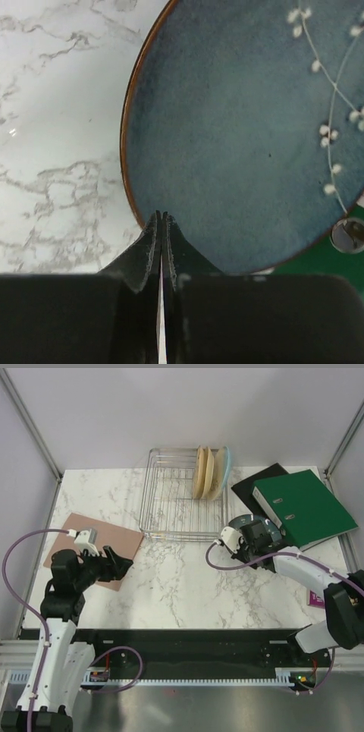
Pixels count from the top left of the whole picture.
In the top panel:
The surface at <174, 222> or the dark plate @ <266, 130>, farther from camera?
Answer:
The dark plate @ <266, 130>.
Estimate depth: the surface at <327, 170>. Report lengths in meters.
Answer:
About 0.233 meters.
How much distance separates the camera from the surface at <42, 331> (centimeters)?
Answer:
About 3.0 centimeters.
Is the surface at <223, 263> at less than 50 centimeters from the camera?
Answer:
Yep.
